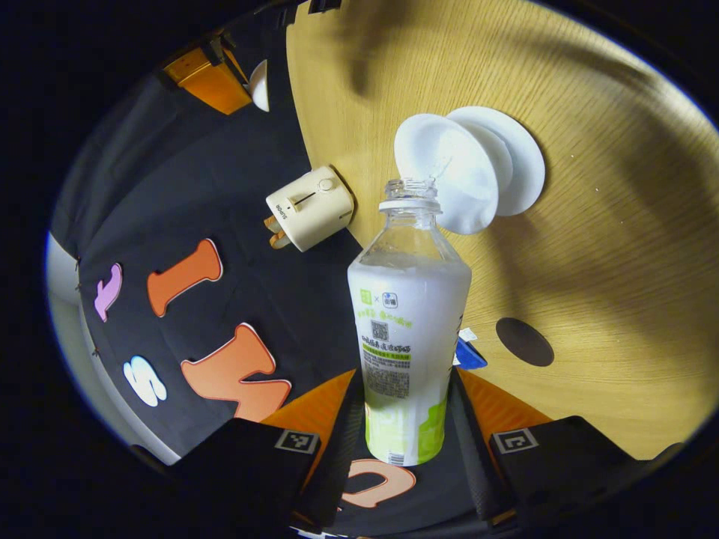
Of the surface at (252, 205) and the surface at (520, 110), the one with the larger depth is the surface at (252, 205).
From the lens, the surface at (508, 365) is about 30 cm away.
The photo places the surface at (409, 294) at a depth of 9 cm.
